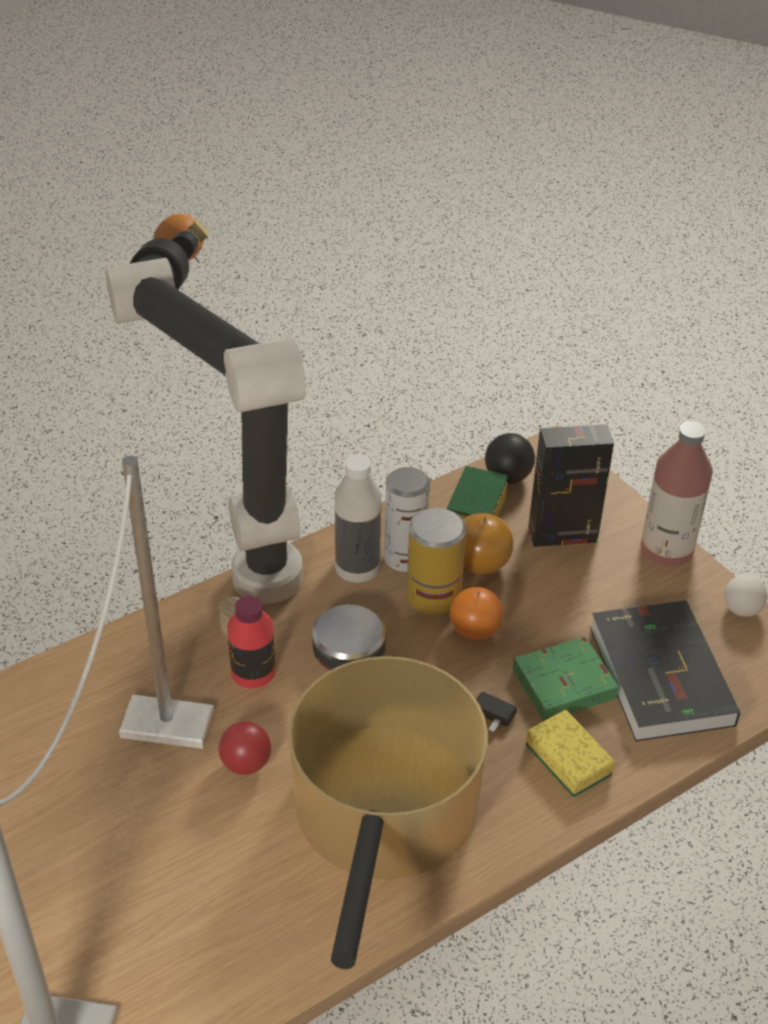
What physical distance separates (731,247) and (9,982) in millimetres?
2838

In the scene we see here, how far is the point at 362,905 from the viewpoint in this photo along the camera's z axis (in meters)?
1.24

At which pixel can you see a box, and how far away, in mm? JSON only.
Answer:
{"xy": [570, 484], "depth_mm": 1697}

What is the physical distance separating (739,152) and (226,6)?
1.79m

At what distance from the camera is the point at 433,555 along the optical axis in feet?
5.26

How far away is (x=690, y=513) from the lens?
1.68 m

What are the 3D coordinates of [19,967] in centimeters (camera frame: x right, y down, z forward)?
(-29.4, 36.7, 112.8)

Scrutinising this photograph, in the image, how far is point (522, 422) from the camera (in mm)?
3075

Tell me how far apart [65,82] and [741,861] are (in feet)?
10.20

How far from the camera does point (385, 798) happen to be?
58.21 inches

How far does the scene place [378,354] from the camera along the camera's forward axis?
127.88 inches

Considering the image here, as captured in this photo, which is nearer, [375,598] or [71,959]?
[71,959]

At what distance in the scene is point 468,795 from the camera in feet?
4.52

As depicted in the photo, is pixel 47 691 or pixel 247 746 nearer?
pixel 247 746

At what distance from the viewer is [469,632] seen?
5.318 feet

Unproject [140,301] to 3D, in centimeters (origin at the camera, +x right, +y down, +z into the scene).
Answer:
(-27.6, -23.8, 158.2)

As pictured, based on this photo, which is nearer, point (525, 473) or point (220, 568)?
point (525, 473)

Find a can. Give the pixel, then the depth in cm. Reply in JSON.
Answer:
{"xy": [435, 560], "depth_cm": 160.8}

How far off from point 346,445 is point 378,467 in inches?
3.89
